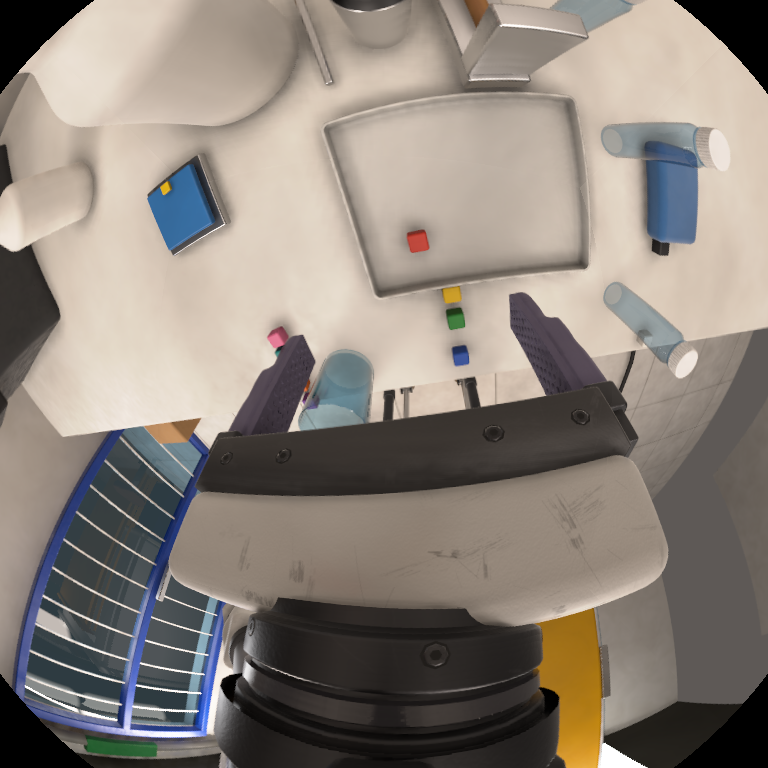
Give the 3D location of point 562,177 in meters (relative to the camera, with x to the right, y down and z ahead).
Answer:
(0.206, -0.239, 0.230)

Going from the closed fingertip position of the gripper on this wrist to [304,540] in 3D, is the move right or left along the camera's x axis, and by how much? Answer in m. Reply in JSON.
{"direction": "left", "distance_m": 0.027}

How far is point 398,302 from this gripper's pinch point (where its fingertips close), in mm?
229

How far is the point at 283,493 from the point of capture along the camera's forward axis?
0.061 m

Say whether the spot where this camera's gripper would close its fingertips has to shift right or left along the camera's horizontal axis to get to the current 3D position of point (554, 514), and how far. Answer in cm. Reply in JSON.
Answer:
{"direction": "right", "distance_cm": 1.8}

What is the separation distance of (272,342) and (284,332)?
2.3 cm

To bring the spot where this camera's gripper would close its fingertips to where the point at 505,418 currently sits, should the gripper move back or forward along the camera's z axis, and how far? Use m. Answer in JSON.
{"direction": "back", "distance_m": 0.090}

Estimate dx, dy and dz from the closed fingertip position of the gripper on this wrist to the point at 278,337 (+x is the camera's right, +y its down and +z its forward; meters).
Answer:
(-0.160, -0.036, 0.237)

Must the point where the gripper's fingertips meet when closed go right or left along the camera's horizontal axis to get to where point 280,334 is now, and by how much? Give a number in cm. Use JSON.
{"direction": "left", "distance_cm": 15.7}

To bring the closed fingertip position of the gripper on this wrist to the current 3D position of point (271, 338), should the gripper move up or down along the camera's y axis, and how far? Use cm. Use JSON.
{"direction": "up", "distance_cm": 3.5}

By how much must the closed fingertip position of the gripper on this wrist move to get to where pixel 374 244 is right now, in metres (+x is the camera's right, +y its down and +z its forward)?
(-0.022, -0.134, 0.164)

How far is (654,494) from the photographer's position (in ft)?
8.630

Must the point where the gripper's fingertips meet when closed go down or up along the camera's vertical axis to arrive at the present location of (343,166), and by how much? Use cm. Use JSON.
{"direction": "up", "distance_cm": 20.8}

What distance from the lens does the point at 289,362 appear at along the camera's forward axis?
0.137m

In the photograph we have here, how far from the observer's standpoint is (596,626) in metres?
0.875

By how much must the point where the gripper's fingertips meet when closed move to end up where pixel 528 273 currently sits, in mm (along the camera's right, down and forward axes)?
(160, -102, 149)

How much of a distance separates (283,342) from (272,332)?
0.023 m

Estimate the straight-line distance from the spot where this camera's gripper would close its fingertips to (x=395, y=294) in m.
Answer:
0.199

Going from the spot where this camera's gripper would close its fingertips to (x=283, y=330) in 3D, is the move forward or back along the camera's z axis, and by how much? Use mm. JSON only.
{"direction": "forward", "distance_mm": 247}

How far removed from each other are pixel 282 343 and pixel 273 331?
0.023 metres
